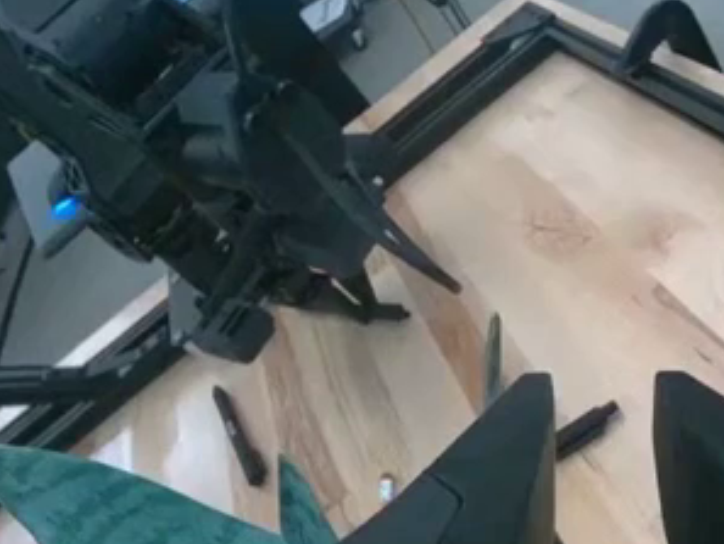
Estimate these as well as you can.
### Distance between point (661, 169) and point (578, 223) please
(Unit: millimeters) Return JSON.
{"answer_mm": 66}

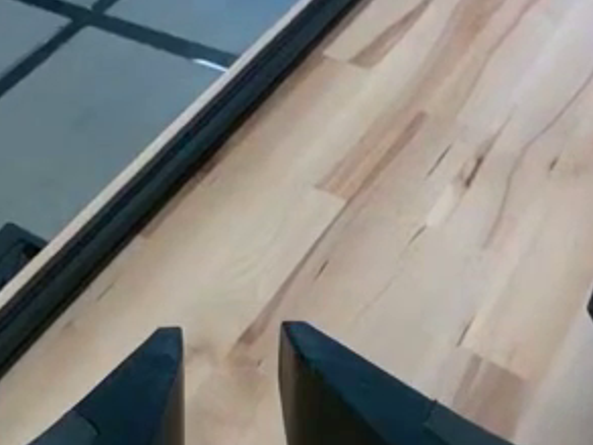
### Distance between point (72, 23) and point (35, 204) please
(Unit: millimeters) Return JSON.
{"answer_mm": 870}

